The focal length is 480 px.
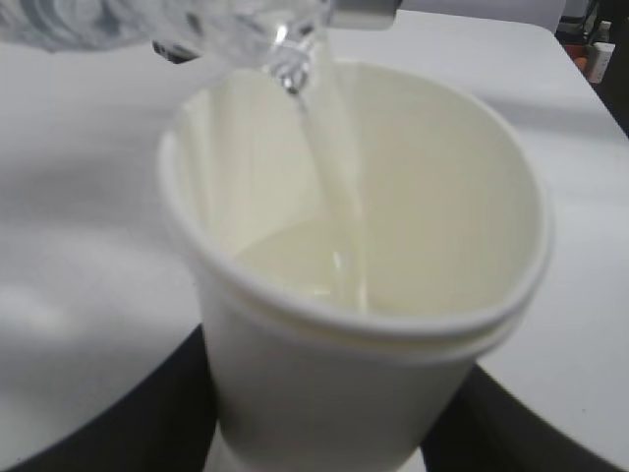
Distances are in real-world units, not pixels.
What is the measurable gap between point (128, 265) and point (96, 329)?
0.033m

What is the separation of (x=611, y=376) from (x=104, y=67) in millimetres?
354

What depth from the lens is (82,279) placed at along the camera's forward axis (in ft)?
0.601

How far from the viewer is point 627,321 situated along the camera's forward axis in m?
0.189

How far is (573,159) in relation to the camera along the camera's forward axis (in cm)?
29.1

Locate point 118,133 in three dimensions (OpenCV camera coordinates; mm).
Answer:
(-111, -49, 276)

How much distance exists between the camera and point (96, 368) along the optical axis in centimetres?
15.3

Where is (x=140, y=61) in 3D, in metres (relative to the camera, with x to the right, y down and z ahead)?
(-0.131, -0.119, 0.367)

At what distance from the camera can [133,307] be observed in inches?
6.83

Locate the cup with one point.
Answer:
(324, 394)

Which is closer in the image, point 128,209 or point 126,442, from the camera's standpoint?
point 126,442

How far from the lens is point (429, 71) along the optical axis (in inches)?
15.54

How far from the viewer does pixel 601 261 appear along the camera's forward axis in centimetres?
21.7

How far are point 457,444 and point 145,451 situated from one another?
5.4 cm

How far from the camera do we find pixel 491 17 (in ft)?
1.752

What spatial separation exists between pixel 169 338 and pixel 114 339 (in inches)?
0.70

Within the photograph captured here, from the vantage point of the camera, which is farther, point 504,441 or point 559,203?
point 559,203

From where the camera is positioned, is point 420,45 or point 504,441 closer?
point 504,441
